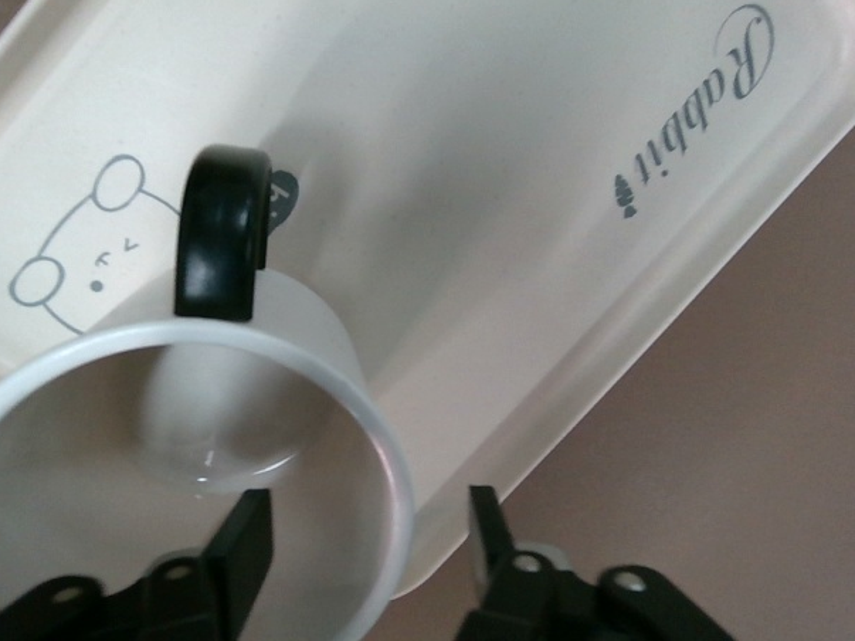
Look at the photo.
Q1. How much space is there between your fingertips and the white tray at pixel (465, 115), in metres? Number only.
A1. 0.133

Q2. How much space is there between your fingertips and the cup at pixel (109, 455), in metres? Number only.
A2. 0.085

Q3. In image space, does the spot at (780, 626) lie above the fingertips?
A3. no

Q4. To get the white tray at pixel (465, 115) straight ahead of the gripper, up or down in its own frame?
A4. up

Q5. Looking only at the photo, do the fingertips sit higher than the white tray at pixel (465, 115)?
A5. no

